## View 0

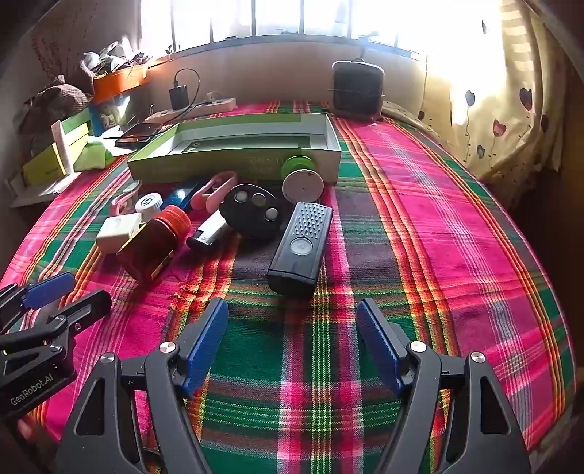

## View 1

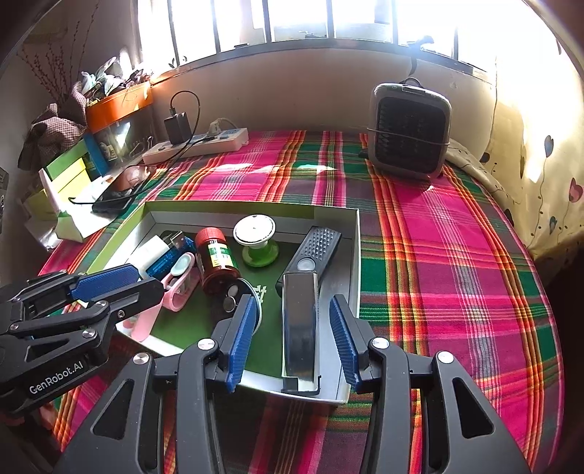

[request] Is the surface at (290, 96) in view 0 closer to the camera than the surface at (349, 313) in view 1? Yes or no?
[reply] No
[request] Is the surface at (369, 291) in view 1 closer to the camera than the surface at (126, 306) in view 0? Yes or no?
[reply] No
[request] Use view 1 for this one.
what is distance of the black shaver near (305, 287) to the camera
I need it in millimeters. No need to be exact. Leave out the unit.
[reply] 136
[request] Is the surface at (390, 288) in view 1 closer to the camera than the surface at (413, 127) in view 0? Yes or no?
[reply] Yes
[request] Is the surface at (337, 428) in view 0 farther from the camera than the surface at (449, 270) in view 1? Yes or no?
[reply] No
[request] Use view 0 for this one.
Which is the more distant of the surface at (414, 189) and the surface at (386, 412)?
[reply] surface at (414, 189)
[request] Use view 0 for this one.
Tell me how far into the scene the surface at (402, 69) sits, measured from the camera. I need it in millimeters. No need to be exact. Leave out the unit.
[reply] 450
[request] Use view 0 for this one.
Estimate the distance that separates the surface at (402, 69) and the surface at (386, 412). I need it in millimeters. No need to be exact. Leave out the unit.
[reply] 757
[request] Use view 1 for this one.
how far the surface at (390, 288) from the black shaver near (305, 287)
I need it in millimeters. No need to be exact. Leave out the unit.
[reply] 78
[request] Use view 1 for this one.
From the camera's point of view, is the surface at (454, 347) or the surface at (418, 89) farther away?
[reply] surface at (418, 89)
